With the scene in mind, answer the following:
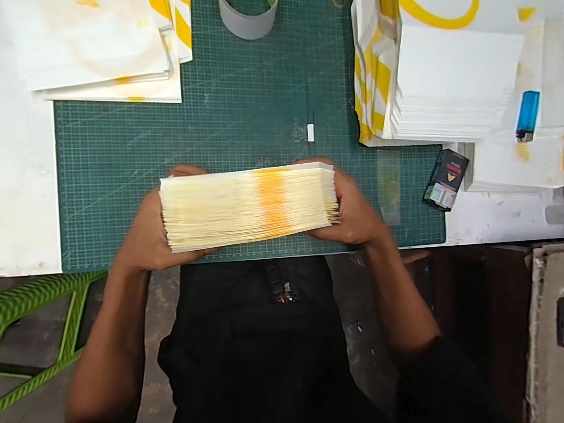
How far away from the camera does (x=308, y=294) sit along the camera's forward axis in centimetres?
50.7

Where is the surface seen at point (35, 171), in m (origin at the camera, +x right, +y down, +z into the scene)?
(-0.328, -0.053, 0.342)

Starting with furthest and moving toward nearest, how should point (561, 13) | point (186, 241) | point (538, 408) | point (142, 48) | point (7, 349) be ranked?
point (7, 349) > point (561, 13) > point (538, 408) > point (142, 48) > point (186, 241)

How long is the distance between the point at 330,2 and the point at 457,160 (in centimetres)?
33.7

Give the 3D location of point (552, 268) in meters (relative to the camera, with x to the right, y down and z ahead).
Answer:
(0.395, 0.084, 0.375)

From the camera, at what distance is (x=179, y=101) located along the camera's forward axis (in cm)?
37.0

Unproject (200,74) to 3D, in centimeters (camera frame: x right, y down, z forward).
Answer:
(-12.1, -20.1, 37.9)

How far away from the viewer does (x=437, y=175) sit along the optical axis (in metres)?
0.440

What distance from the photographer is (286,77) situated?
15.84 inches

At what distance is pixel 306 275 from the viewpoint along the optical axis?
0.531m

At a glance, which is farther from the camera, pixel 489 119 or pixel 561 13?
pixel 561 13

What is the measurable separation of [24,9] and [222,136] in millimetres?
282

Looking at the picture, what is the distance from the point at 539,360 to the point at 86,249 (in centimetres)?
67.6

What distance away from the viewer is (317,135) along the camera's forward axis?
0.412 m

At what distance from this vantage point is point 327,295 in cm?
54.5

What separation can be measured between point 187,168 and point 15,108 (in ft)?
0.818

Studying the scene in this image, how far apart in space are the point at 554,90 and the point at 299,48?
1.499ft

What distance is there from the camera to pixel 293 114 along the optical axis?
0.404 metres

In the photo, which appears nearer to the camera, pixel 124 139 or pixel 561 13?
pixel 124 139

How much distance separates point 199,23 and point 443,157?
44.3cm

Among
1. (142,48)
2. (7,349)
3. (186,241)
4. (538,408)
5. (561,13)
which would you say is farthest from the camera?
(7,349)

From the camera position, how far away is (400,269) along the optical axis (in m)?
0.356
